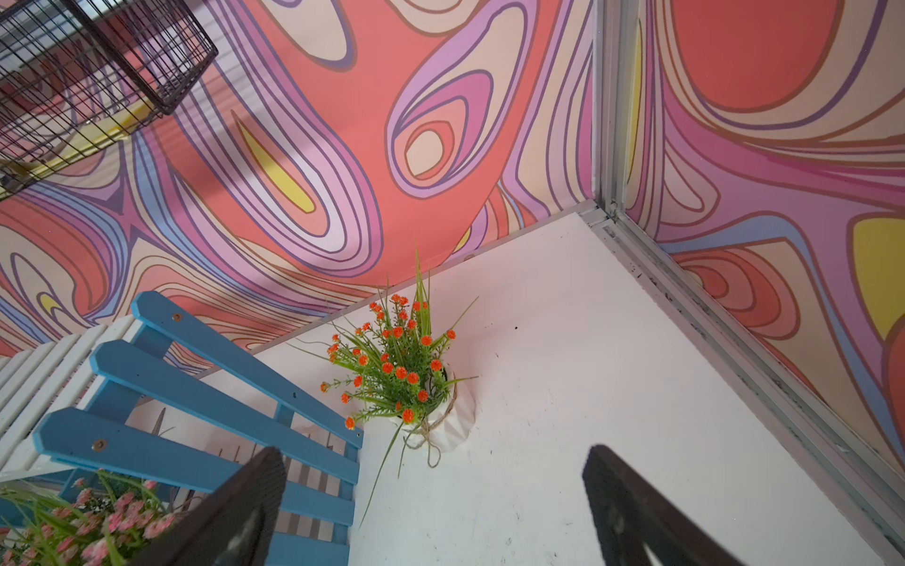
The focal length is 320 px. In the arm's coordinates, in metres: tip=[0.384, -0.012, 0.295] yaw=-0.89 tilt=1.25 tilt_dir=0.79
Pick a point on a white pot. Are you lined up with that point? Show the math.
White pot: at (450, 433)
Spot straight below the gripper: (541, 564)
Offset right in the picture ≈ -0.072 m
Offset up in the picture ≈ 0.102 m
Picture right, in the arm's axes = (cos(yaw), sin(yaw)) = (cos(-0.89), sin(-0.89)) = (0.629, -0.777)
Picture up, in the arm's axes = (-sin(yaw), cos(yaw)) = (0.777, 0.629)
Move = offset right × picture right + offset up × picture up = -0.072 × (0.629, -0.777) + 0.102 × (0.777, 0.629) = (0.034, 0.120) m
Goal = tip + move = (0.384, -0.012) + (0.034, 0.120) = (0.418, 0.108) m
Distance to move = √(0.034² + 0.120²) = 0.125 m
Lined up (within 0.02 m)? 0.125 ≥ 0.02, so no
